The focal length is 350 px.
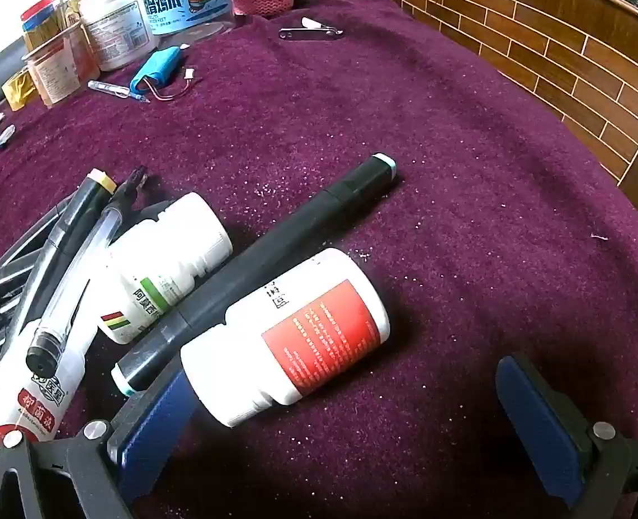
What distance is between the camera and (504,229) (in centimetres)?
13.6

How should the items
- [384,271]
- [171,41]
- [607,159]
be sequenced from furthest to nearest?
[607,159] → [171,41] → [384,271]

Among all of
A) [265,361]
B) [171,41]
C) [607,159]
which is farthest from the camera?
[607,159]

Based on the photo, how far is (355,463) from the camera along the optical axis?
9.3 centimetres

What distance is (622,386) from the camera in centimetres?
8.8

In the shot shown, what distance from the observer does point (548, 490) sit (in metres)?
0.06

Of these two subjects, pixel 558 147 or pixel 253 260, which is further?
pixel 558 147

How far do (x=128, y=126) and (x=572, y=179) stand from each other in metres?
0.30

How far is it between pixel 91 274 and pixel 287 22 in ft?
1.04

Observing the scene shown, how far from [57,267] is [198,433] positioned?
86 mm

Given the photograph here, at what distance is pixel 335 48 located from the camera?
25.4cm

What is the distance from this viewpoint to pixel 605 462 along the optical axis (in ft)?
0.14

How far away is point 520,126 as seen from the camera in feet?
0.55

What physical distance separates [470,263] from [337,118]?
117mm

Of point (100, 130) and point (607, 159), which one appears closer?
point (100, 130)

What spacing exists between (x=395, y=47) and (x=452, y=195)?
0.545 ft

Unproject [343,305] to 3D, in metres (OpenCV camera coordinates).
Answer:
(0.006, 0.012, 0.088)

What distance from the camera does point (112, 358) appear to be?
0.387 feet

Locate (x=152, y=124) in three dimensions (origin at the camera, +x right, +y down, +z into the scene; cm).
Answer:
(-12.2, -9.7, 21.4)

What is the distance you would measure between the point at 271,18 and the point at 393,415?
0.40 metres

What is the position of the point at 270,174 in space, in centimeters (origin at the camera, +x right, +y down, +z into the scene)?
(-2.4, -4.2, 16.7)

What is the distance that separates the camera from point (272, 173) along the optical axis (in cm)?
16.8

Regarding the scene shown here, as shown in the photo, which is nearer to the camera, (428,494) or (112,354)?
(428,494)
